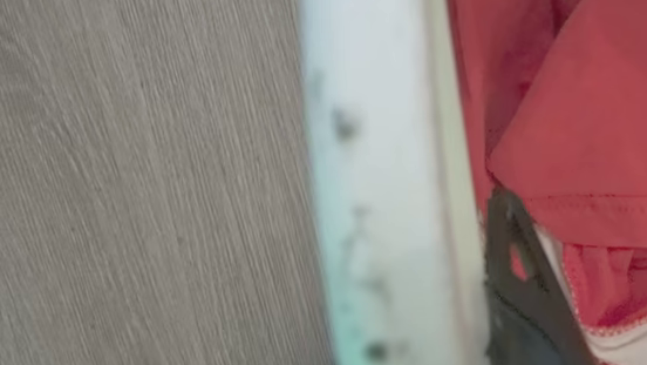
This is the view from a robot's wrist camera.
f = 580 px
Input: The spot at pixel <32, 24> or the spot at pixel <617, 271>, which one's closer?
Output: The spot at pixel <617, 271>.
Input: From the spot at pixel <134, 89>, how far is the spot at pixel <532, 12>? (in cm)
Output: 32.6 cm.
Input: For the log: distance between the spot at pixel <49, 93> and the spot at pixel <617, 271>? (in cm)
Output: 39.0 cm.
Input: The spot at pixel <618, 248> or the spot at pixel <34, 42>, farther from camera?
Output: The spot at pixel <34, 42>.
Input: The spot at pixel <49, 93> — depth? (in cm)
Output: 43.1 cm.
